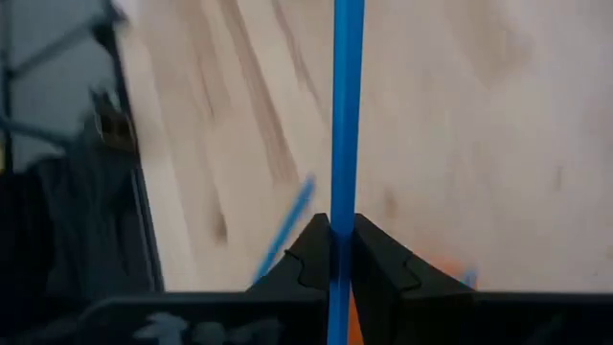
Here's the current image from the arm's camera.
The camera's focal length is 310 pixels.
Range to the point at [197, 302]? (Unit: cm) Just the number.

3.4

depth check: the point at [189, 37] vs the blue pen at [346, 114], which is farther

point at [189, 37]

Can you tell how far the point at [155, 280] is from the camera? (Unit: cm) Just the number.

34.5

